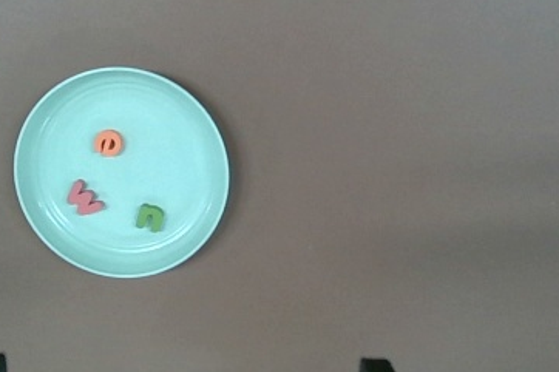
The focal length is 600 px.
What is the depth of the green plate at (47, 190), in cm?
55.3
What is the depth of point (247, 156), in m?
0.558
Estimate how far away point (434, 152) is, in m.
0.549
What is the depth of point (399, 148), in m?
0.550
